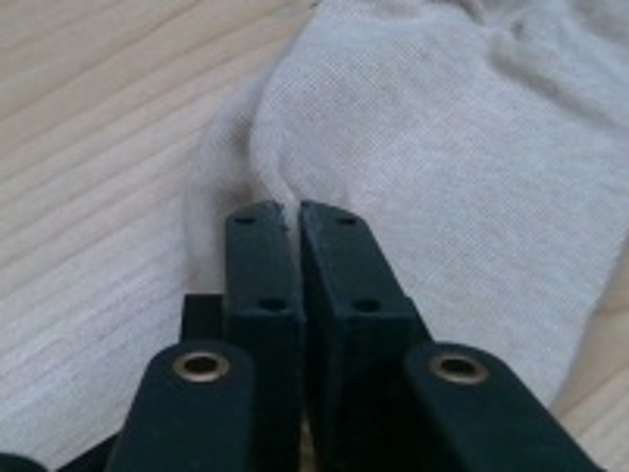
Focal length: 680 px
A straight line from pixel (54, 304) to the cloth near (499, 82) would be 11.9 cm long.
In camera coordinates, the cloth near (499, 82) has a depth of 17.6 cm.
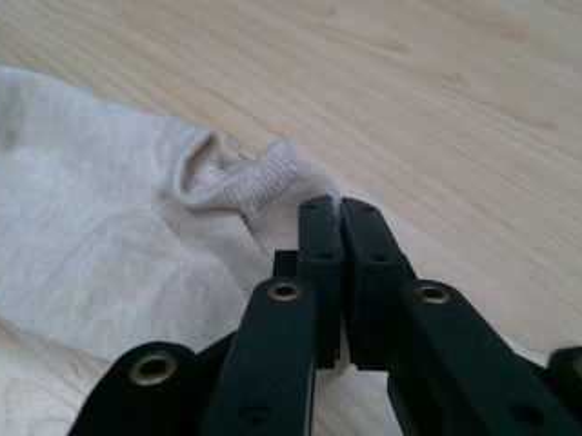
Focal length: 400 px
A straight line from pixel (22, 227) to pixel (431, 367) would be 11.8 cm long.
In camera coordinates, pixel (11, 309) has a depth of 10.5 cm.
